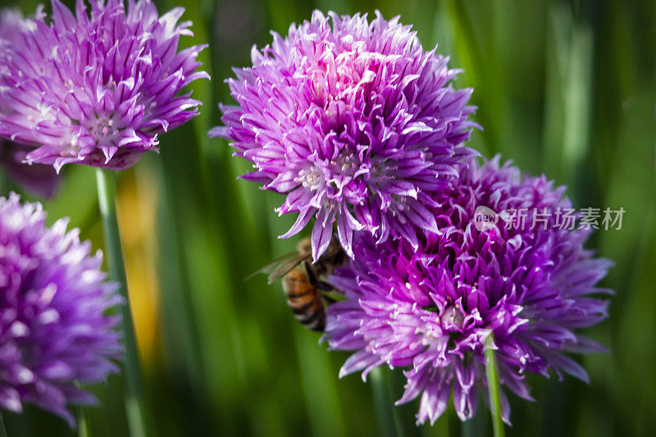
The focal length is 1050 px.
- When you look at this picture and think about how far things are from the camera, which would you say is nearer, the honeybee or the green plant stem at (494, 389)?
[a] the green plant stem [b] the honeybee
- a
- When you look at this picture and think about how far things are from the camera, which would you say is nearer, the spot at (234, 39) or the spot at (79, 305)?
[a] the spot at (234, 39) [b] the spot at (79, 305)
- b
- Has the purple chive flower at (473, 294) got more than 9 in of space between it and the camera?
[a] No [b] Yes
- a
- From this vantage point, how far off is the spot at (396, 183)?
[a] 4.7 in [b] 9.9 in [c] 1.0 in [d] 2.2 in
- a
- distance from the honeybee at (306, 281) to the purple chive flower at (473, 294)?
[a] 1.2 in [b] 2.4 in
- a
